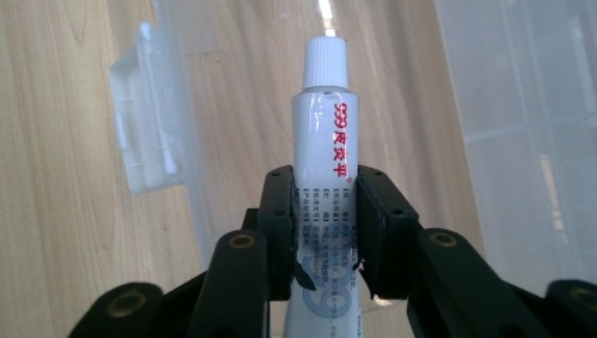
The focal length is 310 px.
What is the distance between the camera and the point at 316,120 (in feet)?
0.293

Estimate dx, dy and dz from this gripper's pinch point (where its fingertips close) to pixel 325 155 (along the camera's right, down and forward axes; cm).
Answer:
(-0.1, -1.0, -2.3)

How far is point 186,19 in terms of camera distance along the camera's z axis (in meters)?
0.220

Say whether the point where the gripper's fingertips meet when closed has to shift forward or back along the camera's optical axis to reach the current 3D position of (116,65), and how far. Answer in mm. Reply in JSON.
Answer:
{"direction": "forward", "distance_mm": 45}

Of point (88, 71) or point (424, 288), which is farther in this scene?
point (88, 71)

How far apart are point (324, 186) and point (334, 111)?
0.022 meters

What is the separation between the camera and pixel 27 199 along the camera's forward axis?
197 mm

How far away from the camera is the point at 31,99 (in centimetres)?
20.0

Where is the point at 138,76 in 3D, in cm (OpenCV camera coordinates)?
(-7.9, -4.6, 15.1)

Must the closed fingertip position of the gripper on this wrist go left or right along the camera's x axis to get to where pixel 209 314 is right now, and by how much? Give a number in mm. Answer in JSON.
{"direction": "left", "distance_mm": 23}

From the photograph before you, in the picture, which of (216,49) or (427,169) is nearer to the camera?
(216,49)

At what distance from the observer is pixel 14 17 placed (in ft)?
0.661

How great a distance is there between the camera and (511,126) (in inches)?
10.26

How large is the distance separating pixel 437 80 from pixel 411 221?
21.7cm

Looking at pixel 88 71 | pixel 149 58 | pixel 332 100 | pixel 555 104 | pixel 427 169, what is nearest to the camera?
pixel 332 100

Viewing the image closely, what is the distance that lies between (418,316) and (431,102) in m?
0.218

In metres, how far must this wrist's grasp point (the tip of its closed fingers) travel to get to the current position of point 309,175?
0.023

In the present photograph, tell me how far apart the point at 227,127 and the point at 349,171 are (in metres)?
0.150

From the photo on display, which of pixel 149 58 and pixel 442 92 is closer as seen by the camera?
pixel 149 58

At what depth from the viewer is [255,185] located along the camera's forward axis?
0.223 meters

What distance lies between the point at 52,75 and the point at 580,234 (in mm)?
436

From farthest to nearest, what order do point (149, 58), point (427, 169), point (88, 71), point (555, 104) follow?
1. point (555, 104)
2. point (427, 169)
3. point (88, 71)
4. point (149, 58)

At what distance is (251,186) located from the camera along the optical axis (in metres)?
0.222

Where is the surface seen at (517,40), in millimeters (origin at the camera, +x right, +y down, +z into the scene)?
(193, -113, 266)

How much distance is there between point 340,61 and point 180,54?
0.543 ft

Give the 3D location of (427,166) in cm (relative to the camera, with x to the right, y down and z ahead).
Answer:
(10.4, -0.2, 24.6)

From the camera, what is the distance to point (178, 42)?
0.219 m
